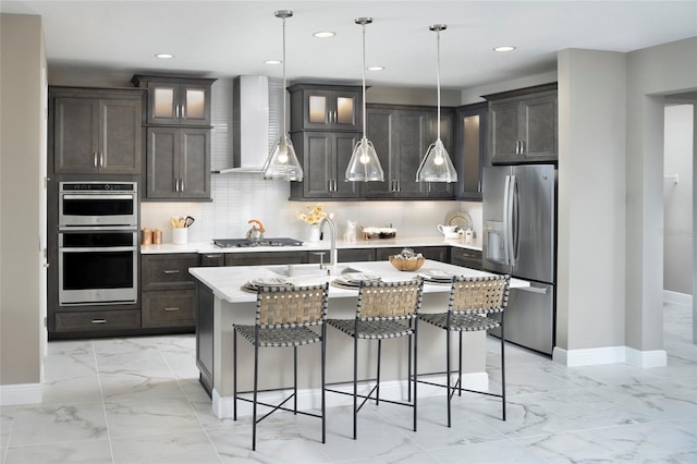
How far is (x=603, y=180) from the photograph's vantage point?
20.3ft

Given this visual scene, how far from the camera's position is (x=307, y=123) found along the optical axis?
762 cm

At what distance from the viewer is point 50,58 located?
650 centimetres

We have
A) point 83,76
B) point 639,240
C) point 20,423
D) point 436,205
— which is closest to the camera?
point 20,423

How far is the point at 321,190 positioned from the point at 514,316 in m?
2.42

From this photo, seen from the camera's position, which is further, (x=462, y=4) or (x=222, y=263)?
(x=222, y=263)

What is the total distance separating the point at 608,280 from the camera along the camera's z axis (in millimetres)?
6238

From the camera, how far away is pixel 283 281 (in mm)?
4676

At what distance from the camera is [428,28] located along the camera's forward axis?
5328 millimetres

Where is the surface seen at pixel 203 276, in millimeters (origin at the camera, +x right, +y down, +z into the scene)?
(-1030, 313, 5164)

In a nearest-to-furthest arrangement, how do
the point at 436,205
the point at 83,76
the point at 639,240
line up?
1. the point at 639,240
2. the point at 83,76
3. the point at 436,205

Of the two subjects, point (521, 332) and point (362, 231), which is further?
point (362, 231)

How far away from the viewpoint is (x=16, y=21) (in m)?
4.89

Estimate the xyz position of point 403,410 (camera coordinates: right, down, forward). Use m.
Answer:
(0.37, 1.19, 4.88)

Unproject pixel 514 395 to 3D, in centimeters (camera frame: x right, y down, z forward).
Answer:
(119, 117, 520)

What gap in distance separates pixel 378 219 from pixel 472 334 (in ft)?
11.1

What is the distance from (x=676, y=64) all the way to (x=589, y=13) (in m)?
1.27

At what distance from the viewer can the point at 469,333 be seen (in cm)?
531

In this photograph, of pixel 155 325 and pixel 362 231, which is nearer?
pixel 155 325

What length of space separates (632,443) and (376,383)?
5.43 ft

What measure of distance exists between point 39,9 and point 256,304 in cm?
243

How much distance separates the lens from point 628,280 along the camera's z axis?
627 cm

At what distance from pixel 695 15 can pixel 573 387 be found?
9.06 feet
